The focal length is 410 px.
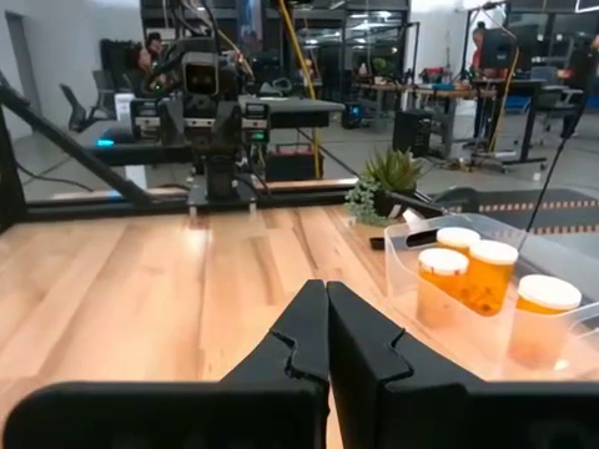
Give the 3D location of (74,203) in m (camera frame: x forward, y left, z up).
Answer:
(0.751, 0.427, 0.039)

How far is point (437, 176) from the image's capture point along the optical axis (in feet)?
15.12

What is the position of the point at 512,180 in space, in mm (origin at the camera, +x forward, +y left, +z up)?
(4399, -2303, 479)

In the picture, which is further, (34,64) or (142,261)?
(34,64)

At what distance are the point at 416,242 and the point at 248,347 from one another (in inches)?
9.35

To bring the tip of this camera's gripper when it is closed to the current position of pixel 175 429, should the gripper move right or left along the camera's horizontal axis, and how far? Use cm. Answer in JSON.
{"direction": "left", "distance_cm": 1.9}

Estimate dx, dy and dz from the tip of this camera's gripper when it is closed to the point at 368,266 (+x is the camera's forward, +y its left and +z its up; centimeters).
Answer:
(44.4, -8.6, -3.8)

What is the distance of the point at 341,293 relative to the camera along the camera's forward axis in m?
0.10

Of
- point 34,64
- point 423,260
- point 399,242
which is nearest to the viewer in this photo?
point 423,260

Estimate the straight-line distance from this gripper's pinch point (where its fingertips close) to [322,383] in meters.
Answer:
0.05

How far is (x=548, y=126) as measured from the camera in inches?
210.95

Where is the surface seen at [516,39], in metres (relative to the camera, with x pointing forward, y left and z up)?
(4.193, -2.239, 1.917)

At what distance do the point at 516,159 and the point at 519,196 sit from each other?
116.3 cm

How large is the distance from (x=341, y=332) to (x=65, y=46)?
588.6cm

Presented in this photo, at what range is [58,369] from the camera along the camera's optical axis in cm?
35.5

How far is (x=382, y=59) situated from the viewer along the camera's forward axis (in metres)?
5.49

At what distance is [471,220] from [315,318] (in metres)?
0.47

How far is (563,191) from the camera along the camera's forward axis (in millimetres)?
3953

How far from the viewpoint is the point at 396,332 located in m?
0.07

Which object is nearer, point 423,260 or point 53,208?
point 423,260

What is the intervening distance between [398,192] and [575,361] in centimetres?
38.4

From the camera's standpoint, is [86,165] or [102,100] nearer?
[86,165]

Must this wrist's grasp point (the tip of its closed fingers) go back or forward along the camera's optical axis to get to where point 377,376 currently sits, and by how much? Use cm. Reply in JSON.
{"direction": "back", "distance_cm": 4.6}

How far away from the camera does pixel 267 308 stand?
0.45 meters

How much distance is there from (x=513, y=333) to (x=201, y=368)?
0.26m

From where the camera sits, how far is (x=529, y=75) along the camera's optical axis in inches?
176.98

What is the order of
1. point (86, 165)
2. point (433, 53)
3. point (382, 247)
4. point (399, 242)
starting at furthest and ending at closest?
point (433, 53) > point (86, 165) > point (382, 247) > point (399, 242)
